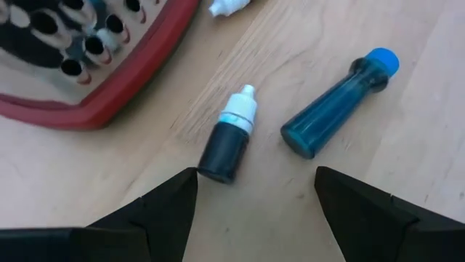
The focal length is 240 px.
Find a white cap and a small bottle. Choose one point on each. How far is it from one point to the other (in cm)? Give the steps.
White cap: pixel (237, 113), depth: about 11.1 cm
Small bottle: pixel (228, 140), depth: about 10.6 cm
Offset in the image plane: about 1.3 cm
Depth offset = 11.1 - 10.6 = 0.5 cm
Straight-line distance = sqrt(offset in the image plane^2 + depth offset^2) = sqrt(1.3^2 + 0.5^2) = 1.4 cm
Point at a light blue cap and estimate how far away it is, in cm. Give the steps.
Location: (381, 54)
Edges: (372, 49), (397, 69)
Span in the image = sqrt((397 - 372)^2 + (69 - 49)^2) = 32 px
True span: about 1.5 cm
Distance = focal length * true span / span in the image = 240 * 1.5 / 32 = 11.2 cm
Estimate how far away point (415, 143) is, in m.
0.113
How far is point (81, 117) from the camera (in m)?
0.109
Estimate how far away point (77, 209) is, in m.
0.117
